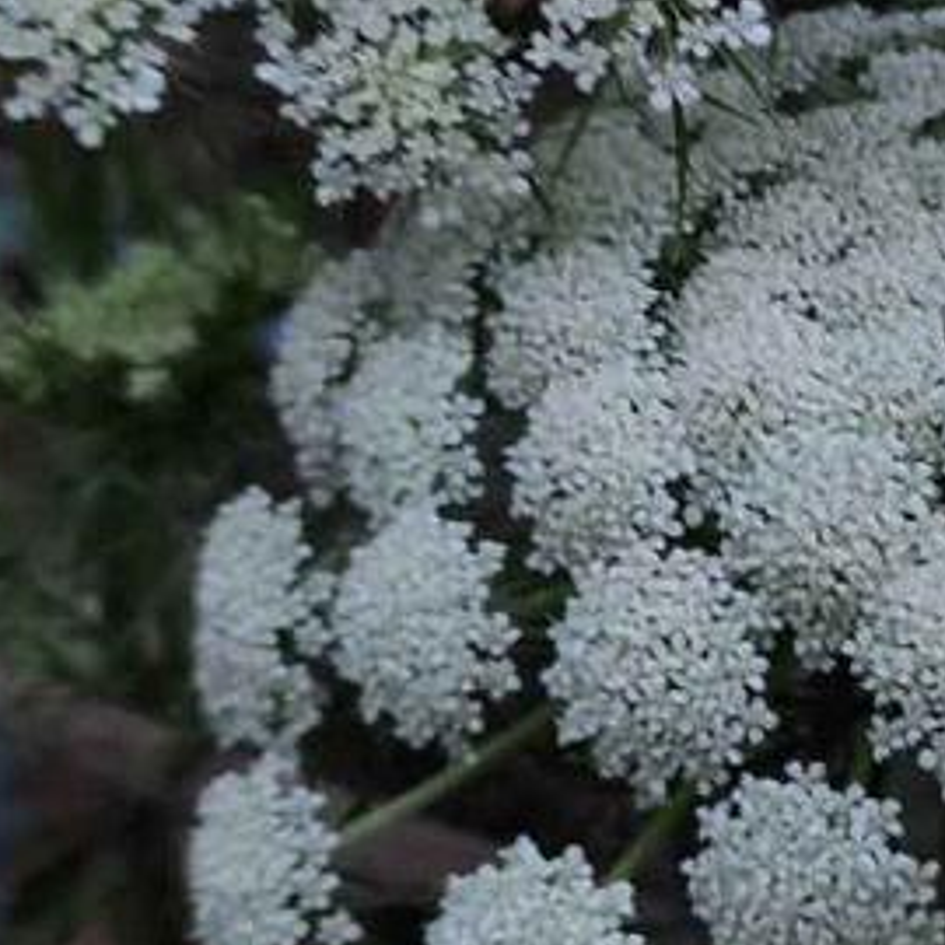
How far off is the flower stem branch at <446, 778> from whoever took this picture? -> The camera sees the flower stem branch at <446, 778> at a depth of 13.6 inches.
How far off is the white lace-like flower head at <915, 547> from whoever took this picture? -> The camera sees the white lace-like flower head at <915, 547> at a depth of 13.2 inches.
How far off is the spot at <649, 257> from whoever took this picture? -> The camera sees the spot at <649, 257> at a depth of 14.0 inches.
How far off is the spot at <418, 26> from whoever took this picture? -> The camera sees the spot at <418, 26> at a depth of 13.5 inches.
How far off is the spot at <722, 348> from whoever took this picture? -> The camera sees the spot at <722, 348> at a depth of 13.6 inches.
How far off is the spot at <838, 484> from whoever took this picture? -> The camera sees the spot at <838, 484> at a depth of 13.3 inches.
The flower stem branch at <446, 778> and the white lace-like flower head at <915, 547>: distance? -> From the flower stem branch at <446, 778> to the white lace-like flower head at <915, 547> it is 1.6 inches.
